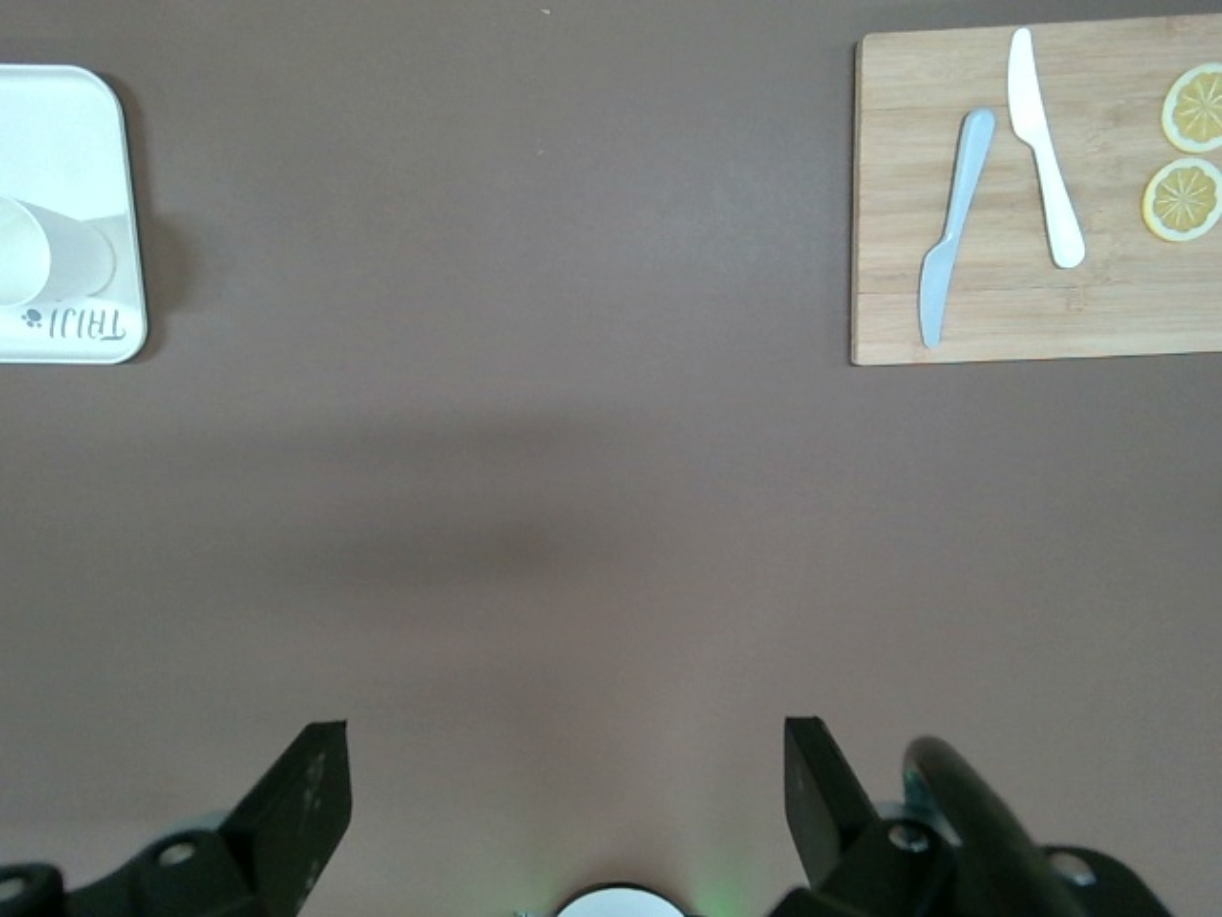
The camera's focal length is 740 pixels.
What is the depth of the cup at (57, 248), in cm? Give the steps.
Physical span ≈ 6.1 cm
Edge pixels: (57, 213), (57, 298)
Apparent span = 298 - 213 = 85 px
Depth = focal length × physical span / apparent span = 740 × 6.1 / 85 = 53.1 cm
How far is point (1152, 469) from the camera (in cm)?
60.3
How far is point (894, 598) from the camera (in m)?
0.630
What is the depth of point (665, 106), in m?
0.556
